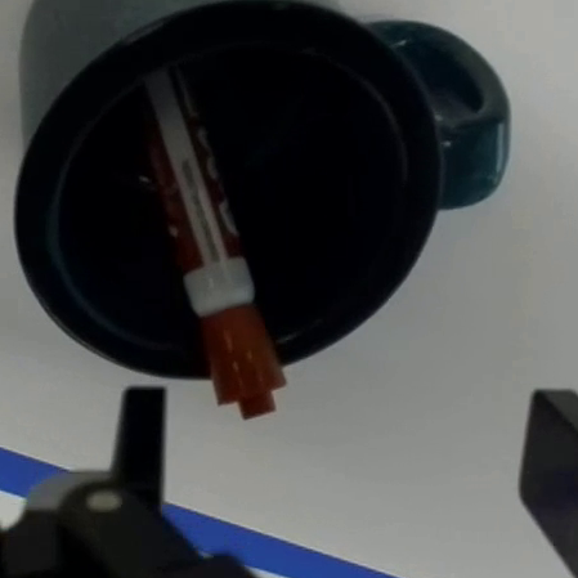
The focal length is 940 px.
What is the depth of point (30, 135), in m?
0.20
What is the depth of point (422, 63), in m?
0.27
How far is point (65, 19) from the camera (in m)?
0.22
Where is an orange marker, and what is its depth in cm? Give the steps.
Pixel: (245, 370)
Edge pixels: (177, 253), (237, 234)
Span in pixels = sqrt((237 - 177)^2 + (253 - 234)^2) = 63 px
True span: about 1.6 cm
Depth = focal length * true span / span in pixels = 940 * 1.6 / 63 = 23.9 cm
